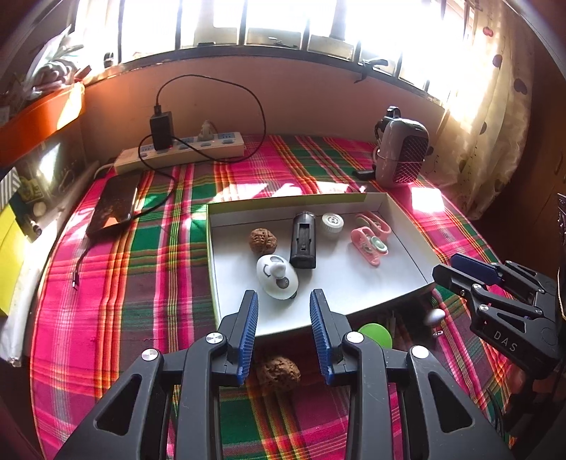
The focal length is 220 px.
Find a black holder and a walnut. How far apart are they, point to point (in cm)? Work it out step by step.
Black holder: pixel (303, 241), depth ≈ 21.9 cm
Walnut: pixel (263, 241), depth ≈ 20.9 cm
Difference in the image plane ≈ 4.0 cm
Depth difference = 21.9 - 20.9 = 1.0 cm
Straight-line distance = √(difference in the image plane² + depth difference²) = √(4.0² + 1.0²) = 4.1 cm
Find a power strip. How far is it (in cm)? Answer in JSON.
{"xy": [184, 150], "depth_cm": 33.8}
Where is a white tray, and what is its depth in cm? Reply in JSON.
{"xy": [407, 226], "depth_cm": 25.2}
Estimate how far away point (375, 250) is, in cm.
22.5
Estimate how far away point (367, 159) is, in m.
0.456
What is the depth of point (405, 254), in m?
0.252
